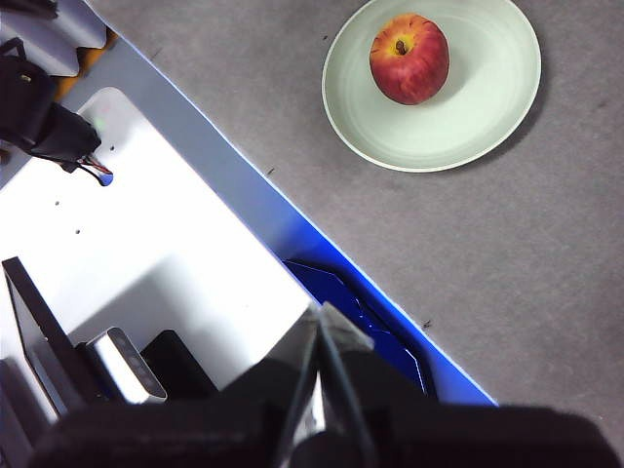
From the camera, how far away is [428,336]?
386 mm

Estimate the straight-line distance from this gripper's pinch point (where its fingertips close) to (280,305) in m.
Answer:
0.296

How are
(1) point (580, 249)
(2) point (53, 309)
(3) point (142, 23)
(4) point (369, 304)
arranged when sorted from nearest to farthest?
1. (1) point (580, 249)
2. (2) point (53, 309)
3. (3) point (142, 23)
4. (4) point (369, 304)

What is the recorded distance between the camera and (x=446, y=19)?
1.462ft

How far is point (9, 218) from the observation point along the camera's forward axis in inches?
20.81

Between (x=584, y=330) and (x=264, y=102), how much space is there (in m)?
0.373

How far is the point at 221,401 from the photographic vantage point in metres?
0.075

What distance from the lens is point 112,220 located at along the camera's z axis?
49.1 cm

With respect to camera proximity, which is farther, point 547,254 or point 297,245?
point 297,245

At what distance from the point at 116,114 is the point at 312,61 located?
0.243 meters

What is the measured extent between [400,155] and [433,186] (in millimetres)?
44

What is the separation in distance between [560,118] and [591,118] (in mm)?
25

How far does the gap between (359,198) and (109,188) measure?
0.287 m

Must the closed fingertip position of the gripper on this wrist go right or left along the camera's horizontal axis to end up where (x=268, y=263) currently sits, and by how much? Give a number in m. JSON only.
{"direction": "left", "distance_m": 0.051}

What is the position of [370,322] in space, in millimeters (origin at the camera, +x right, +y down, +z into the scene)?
(122, 213, 1045)

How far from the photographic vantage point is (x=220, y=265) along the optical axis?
448 millimetres

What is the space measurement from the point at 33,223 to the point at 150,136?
17.3 centimetres

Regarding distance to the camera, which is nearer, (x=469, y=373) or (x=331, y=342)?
(x=331, y=342)

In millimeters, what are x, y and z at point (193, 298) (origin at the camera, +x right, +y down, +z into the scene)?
(-128, 67, 446)

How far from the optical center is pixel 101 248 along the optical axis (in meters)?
0.486

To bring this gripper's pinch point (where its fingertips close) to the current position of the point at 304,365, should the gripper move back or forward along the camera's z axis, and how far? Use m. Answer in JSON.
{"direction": "back", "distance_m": 0.037}

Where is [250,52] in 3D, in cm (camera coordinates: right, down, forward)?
(-7.9, -20.5, 50.0)

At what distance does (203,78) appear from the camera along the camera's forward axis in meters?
0.508

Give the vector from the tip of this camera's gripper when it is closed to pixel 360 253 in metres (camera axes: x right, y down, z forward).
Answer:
(0.039, -0.005, 0.285)

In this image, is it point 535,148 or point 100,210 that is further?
point 100,210

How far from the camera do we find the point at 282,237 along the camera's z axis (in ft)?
4.130

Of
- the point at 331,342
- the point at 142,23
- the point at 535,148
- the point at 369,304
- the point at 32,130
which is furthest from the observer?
the point at 369,304
